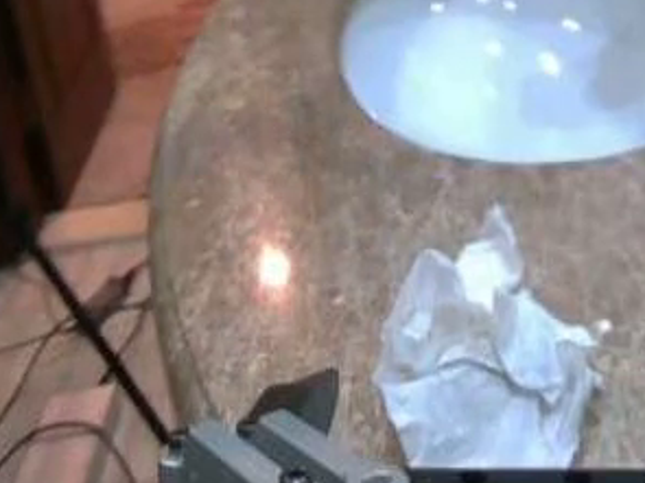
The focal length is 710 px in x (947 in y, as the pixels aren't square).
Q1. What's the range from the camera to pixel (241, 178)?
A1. Approx. 46 centimeters.

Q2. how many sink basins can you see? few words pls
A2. just one, partly visible

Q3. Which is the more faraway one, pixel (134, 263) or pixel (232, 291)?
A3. Pixel (134, 263).

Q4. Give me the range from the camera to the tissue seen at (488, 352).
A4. Approx. 28 centimeters.

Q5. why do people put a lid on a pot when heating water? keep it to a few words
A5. so it boils faster

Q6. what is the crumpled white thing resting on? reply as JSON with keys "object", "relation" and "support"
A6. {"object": "crumpled white thing", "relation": "on", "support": "brown speckled countertop"}

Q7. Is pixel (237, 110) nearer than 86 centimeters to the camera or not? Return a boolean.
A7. True

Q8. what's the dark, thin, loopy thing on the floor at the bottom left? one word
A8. cable

